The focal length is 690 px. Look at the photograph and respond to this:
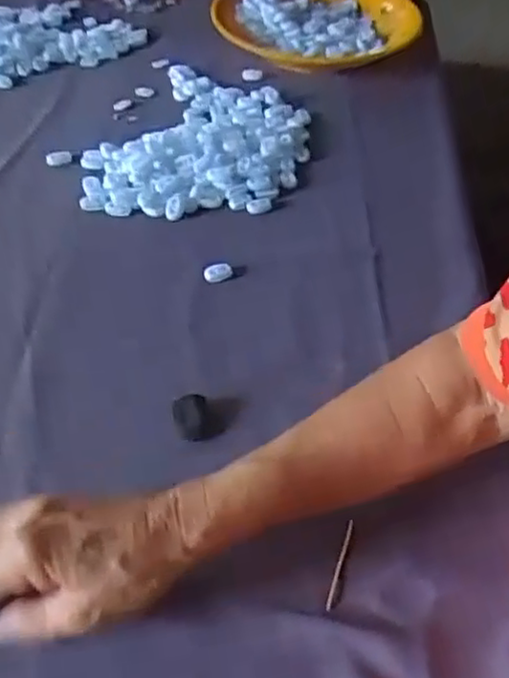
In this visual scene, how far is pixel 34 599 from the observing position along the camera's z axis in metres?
0.34

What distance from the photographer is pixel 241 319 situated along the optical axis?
556 mm

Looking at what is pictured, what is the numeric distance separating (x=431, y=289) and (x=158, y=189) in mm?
266

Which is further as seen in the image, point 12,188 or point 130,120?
point 130,120

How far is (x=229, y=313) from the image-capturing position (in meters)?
0.56

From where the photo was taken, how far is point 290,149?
691 millimetres

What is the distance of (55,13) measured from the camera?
2.992ft

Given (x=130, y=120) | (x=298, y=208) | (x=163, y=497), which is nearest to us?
(x=163, y=497)

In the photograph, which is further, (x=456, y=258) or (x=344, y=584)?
(x=456, y=258)

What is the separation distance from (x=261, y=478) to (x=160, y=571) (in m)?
0.07

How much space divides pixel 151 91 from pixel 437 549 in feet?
1.98

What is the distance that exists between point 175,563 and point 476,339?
18.9 cm

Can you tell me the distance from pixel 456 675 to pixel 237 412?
212 millimetres

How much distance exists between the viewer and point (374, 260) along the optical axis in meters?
0.58

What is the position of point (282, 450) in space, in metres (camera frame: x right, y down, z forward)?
(0.015, 0.059, 0.360)

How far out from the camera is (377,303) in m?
0.54

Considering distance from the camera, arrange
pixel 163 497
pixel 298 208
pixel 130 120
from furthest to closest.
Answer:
pixel 130 120 > pixel 298 208 > pixel 163 497

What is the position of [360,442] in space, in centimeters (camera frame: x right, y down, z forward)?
(5.7, 5.6, 36.3)

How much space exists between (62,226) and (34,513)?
0.34m

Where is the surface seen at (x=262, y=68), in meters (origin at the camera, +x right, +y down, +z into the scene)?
(0.013, -0.295, 0.805)

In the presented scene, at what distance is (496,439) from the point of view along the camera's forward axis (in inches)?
14.94

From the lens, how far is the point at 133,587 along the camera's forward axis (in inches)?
13.21
